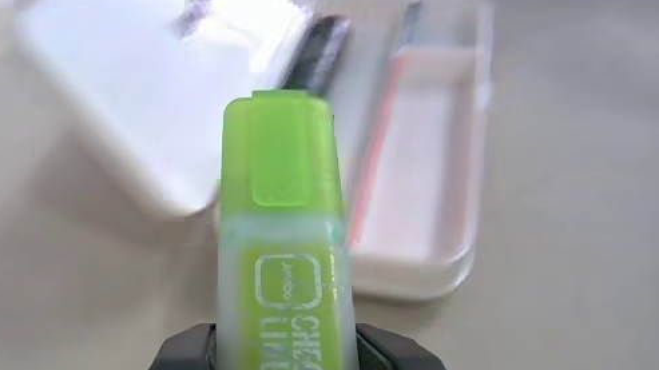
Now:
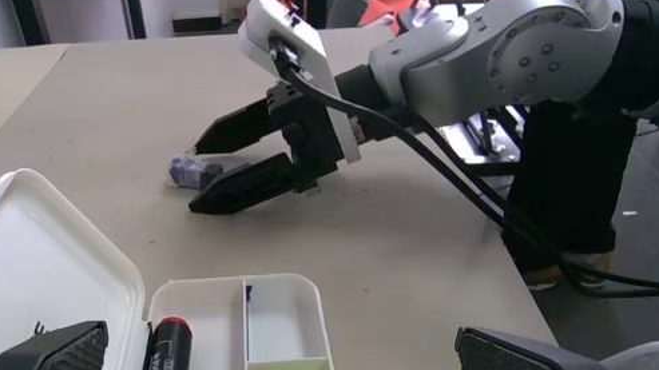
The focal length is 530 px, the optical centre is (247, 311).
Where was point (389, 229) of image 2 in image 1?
out of view
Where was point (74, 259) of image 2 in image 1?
out of view
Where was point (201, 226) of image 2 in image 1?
out of view
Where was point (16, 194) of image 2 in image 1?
out of view
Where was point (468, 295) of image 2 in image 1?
out of view
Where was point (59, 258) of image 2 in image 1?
out of view
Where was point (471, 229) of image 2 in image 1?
out of view
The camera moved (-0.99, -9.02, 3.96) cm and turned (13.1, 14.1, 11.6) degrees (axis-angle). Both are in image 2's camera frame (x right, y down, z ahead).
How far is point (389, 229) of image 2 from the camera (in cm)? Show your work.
In image 1: out of view, so can't triangulate
Estimated depth ≈ 33.4 cm
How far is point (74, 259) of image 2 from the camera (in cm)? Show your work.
In image 1: out of view, so can't triangulate
Estimated depth ≈ 24.6 cm
